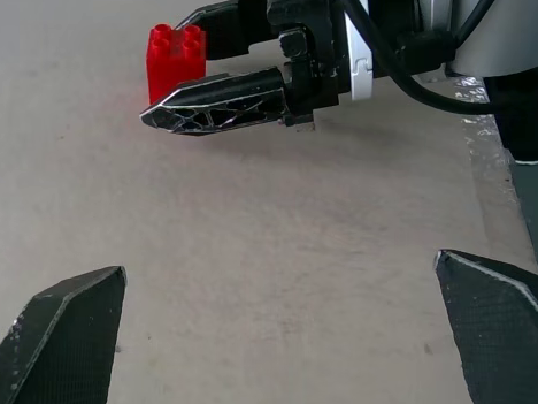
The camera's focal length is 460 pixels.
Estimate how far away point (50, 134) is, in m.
0.248
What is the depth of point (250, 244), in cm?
21.0
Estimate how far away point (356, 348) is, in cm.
18.1
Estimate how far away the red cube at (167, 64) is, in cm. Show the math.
Actual span ≈ 3.2 cm
Edge pixels: (145, 64), (205, 64)
Span in the image = 205 − 145 = 60 px
Depth = focal length × actual span / span in the image = 460 × 3.2 / 60 = 24.5 cm
